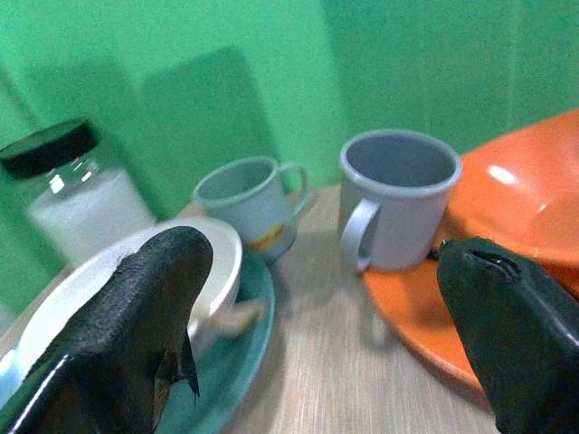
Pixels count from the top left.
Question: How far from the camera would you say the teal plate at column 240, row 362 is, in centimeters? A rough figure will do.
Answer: Maybe 24 centimeters.

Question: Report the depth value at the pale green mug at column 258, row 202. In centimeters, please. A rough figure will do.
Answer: Depth: 32 centimeters.

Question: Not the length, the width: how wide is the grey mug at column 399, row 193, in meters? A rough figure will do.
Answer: Around 0.07 meters, I'd say.

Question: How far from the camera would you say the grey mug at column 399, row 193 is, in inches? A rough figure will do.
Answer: It's roughly 9 inches from the lens.

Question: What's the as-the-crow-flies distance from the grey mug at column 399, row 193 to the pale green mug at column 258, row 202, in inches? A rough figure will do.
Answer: Estimated: 5 inches.

